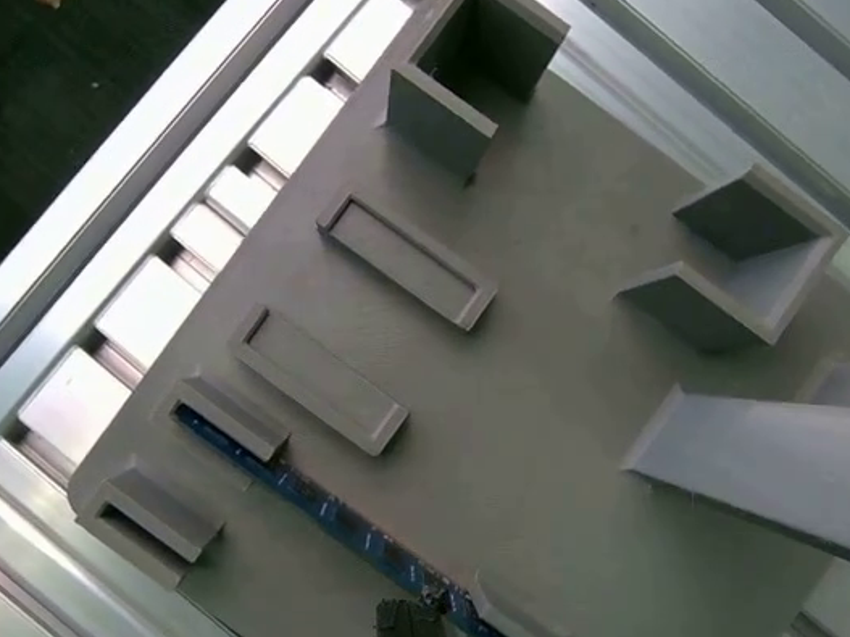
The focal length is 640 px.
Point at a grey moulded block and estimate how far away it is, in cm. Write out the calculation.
Location: (134, 515)
Endpoints: (97, 487), (198, 557)
Size in pixels = √((198 - 97)² + (557 - 487)²) = 123 px
True size ≈ 3.5 cm
Depth = focal length × true size / size in pixels = 640 × 3.5 / 123 = 18.2 cm
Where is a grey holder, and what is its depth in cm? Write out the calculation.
Location: (768, 244)
Endpoints: (682, 338), (786, 189)
Size in pixels = √((786 - 682)² + (338 - 189)²) = 182 px
True size ≈ 5.1 cm
Depth = focal length × true size / size in pixels = 640 × 5.1 / 182 = 17.9 cm
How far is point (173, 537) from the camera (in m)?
0.182
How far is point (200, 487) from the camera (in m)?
0.206
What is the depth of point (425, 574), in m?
0.198
